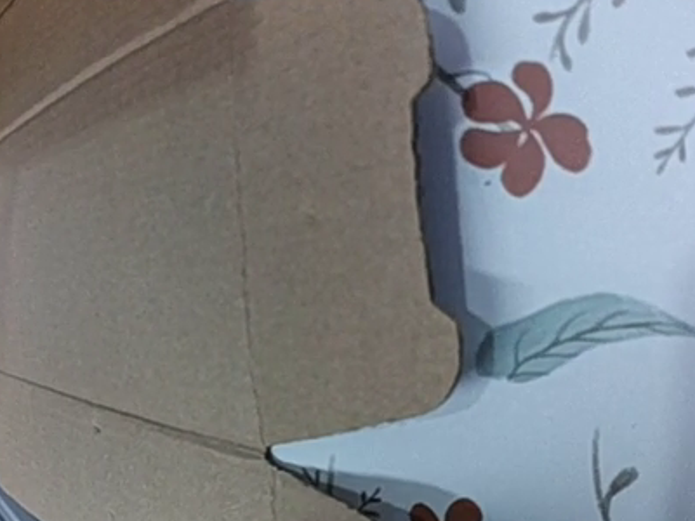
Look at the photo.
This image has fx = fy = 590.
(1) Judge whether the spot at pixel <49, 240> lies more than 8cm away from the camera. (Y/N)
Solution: Y
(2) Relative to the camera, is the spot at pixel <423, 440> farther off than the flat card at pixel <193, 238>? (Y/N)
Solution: N
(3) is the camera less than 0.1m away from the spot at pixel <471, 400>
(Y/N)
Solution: Y
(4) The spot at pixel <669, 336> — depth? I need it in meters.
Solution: 0.064m
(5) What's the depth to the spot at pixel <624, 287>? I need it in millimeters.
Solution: 68mm
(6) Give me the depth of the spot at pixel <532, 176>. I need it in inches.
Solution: 3.0in
